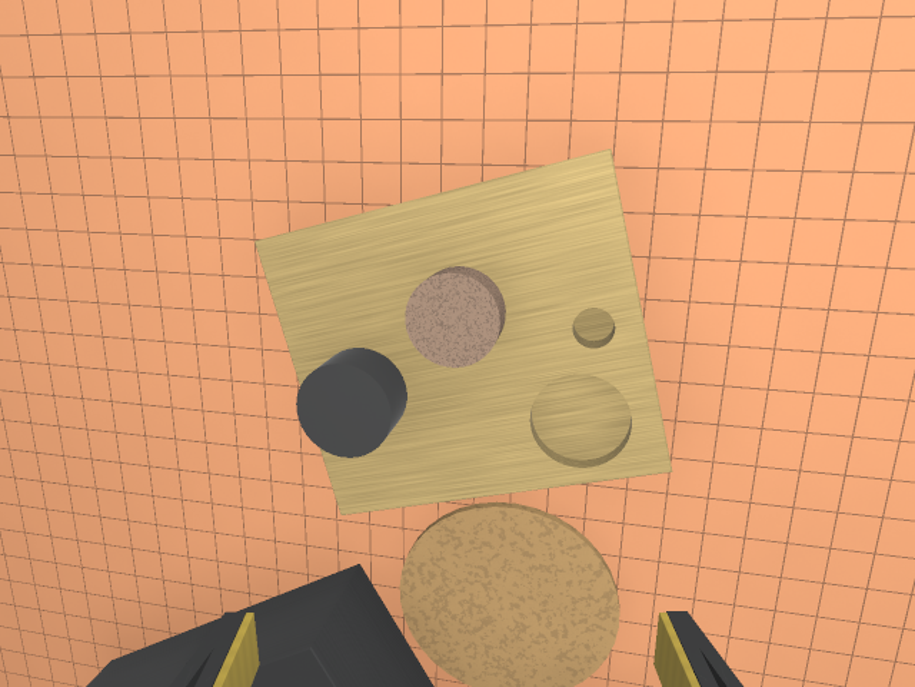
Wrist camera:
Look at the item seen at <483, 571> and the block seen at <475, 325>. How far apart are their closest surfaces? 15 mm
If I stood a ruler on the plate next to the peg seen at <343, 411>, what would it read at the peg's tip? 20 mm
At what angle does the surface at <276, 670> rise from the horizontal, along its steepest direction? 0 degrees
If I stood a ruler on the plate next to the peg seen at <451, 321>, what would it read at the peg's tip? 14 mm
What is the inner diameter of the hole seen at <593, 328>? 14 mm
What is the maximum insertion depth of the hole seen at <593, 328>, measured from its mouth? 10 mm
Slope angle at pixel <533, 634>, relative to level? 0 degrees
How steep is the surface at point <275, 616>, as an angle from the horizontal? 90 degrees
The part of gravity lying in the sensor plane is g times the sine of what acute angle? 19 degrees
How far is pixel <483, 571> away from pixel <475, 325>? 122 mm
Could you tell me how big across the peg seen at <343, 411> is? 35 mm
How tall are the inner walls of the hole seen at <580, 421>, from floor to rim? 6 mm
